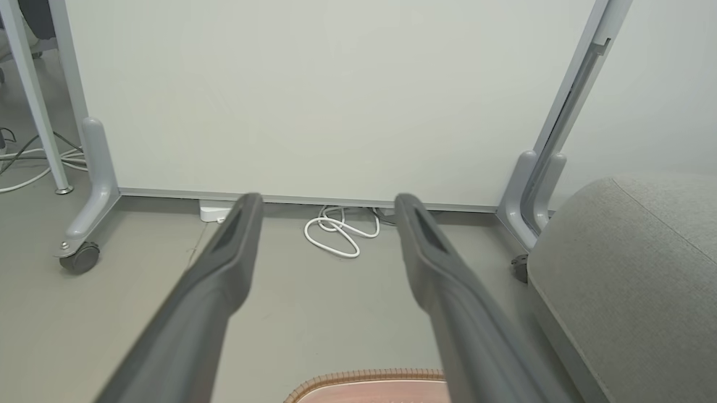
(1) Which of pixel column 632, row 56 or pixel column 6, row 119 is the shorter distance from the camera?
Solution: Pixel column 632, row 56 is closer to the camera.
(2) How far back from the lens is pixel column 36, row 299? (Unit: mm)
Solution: That's 593 mm.
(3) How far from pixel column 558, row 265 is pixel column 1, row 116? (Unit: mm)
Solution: Close to 1666 mm.
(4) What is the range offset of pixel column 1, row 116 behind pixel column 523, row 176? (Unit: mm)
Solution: Looks like 228 mm.
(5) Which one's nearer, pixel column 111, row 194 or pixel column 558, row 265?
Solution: Pixel column 558, row 265 sits closer.
